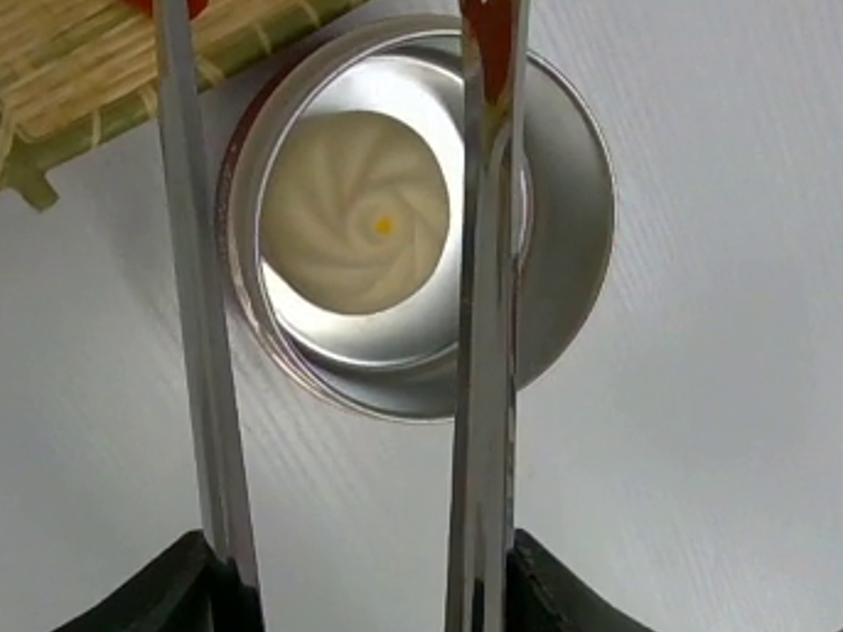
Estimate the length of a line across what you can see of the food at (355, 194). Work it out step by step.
Real size ≈ 5.8 cm
Edges: (355, 111), (355, 313)
Apparent size = 313 − 111 = 202 px
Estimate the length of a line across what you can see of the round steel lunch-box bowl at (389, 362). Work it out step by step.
Real size ≈ 10.2 cm
Edges: (334, 403), (344, 36)
Apparent size = √((344 − 334)² + (403 − 36)²) = 367 px
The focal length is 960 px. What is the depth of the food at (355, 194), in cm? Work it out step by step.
Depth = focal length × real size ÷ apparent size = 960 × 5.8 ÷ 202 = 27.6 cm
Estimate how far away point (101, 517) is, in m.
0.322
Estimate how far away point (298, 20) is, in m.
0.281
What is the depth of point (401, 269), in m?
0.279
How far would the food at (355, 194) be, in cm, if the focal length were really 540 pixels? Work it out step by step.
Depth = focal length × real size ÷ apparent size = 540 × 5.8 ÷ 202 = 15.5 cm
